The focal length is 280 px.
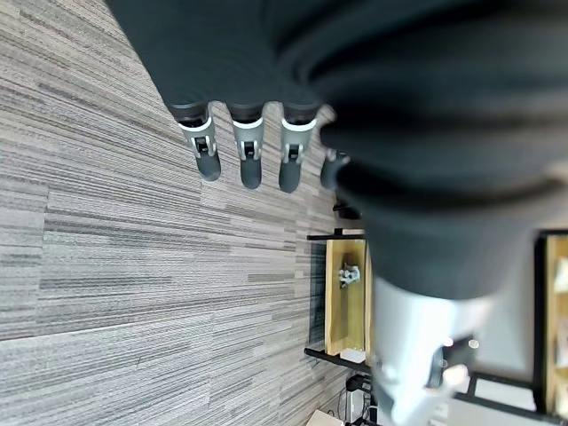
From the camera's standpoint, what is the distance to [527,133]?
49 millimetres

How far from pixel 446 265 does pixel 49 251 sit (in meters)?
0.67

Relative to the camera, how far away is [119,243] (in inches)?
24.55

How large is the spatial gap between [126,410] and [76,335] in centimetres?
22.5

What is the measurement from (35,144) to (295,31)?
661 mm

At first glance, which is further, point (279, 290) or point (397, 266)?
point (279, 290)

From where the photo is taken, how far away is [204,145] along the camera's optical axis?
0.486 ft

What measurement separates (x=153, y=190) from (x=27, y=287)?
1.016ft

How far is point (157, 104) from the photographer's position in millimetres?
690

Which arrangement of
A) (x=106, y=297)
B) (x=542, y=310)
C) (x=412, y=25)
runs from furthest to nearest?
(x=542, y=310) → (x=106, y=297) → (x=412, y=25)

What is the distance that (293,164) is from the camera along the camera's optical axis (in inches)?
5.91

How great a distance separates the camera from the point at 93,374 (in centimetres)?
58.0

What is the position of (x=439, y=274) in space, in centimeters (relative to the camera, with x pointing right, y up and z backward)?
(3.6, -1.1, -6.7)

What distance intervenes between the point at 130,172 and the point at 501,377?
1359 millimetres

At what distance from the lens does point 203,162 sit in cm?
16.0

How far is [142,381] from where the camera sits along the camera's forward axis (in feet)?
2.18

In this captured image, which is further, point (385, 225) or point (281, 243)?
point (281, 243)

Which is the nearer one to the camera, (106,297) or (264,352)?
(106,297)

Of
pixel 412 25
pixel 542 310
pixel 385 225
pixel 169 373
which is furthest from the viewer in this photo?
pixel 542 310

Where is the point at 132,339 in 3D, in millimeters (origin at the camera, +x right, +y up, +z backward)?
(-369, -257, -649)

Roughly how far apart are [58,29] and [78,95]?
12.4 cm

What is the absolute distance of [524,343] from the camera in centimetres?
92.4

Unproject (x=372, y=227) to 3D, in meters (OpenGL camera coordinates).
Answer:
(0.022, 0.001, -0.074)
